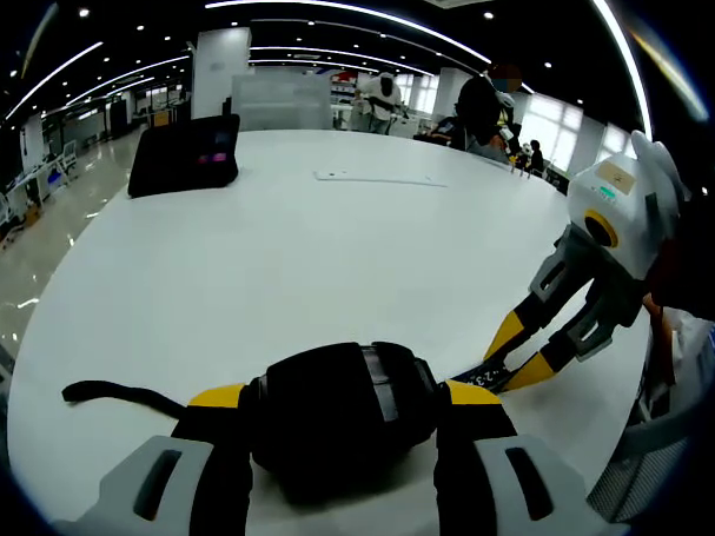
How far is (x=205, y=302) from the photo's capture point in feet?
0.609

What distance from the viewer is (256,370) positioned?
0.494 ft

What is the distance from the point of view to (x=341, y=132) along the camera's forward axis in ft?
3.031

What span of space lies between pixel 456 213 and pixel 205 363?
1.410ft

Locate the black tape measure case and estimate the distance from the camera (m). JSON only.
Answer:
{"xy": [339, 415], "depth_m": 0.067}

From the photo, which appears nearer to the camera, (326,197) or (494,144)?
(326,197)

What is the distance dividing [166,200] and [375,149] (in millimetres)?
629

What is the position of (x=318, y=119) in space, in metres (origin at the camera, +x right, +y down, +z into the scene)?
(-0.171, -0.667, 0.971)

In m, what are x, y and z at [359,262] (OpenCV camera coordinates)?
(0.002, -0.006, 0.262)

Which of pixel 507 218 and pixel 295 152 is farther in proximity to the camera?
pixel 295 152

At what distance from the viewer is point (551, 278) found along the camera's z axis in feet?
0.504

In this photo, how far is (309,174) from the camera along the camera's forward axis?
45.2 cm

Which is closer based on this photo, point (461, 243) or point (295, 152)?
point (461, 243)

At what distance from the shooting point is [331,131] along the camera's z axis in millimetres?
928

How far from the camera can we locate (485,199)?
539mm

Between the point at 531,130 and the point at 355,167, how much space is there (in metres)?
6.336

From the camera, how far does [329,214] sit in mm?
335

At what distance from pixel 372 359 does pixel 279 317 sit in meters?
0.127
